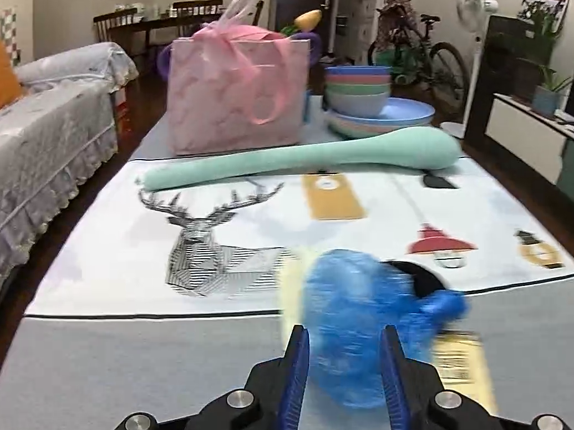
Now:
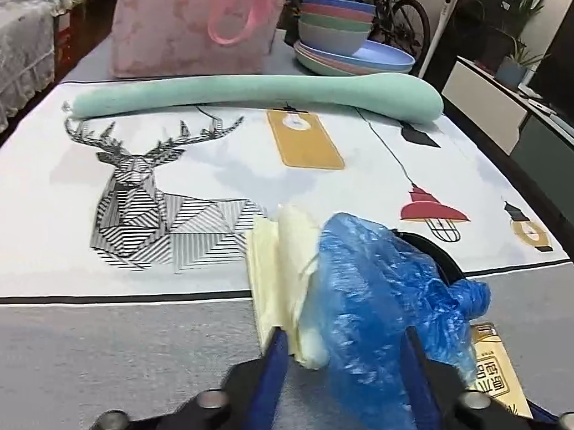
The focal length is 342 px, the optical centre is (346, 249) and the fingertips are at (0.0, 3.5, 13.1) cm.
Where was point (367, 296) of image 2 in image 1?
[343, 310]
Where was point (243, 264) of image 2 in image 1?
[277, 292]
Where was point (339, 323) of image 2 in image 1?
[319, 332]
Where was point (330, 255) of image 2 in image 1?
[316, 276]
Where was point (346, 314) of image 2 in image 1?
[324, 324]
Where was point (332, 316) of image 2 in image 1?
[315, 326]
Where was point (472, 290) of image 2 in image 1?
[444, 301]
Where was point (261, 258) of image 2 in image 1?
[289, 287]
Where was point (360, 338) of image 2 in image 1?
[334, 343]
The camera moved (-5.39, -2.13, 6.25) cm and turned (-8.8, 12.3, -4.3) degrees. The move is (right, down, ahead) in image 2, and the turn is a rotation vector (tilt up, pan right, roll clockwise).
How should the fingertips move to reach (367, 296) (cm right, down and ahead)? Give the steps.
Match in image 1: (343, 310)
Lens distortion: small
Without the rotation = (343, 310) rotated by (8.8, -12.3, 4.3) degrees = (266, 254)
Shift in x = 266 - 367 = -101 px
Pixels from centre = 266 - 346 = -80 px
Depth = (focal length × move right - pixels from centre × move ahead) / shift = (342 × (-5.39) - (-80) × 6.25) / (-101) = (-1843.38 - (-500)) / (-101) = -1343.38 / (-101) = 13.3 cm
Right of the camera = (x - centre x) × depth / focal length = (367 - 346) × 13.3 / 342 = 0.8 cm
Down from the camera = (y - centre y) × depth / focal length = (296 - 249) × 13.3 / 342 = 1.8 cm
Offset = (right, down, depth) - fingertips = (0.8, 1.8, 13.3) - (0.0, 3.5, 13.1) = (0.8, -1.7, 0.2) cm
Would the fingertips close on that exact spot? maybe
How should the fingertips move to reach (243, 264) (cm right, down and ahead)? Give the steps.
Match in image 1: (277, 292)
Lens distortion: small
Without the rotation = (277, 292) rotated by (8.8, -12.3, 4.3) degrees = (195, 232)
Shift in x = 195 - 243 = -48 px
Pixels from centre = 195 - 346 = -151 px
Depth = (focal length × move right - pixels from centre × move ahead) / shift = (342 × (-5.39) - (-151) × 6.25) / (-48) = (-1843.38 - (-943.75)) / (-48) = -899.63 / (-48) = 18.7 cm
Right of the camera ≈ -5.8 cm
Down from the camera ≈ 0.8 cm
Offset = (right, down, depth) - fingertips = (-5.8, 0.8, 18.7) - (0.0, 3.5, 13.1) = (-5.8, -2.7, 5.6) cm
Would the fingertips close on that exact spot? no
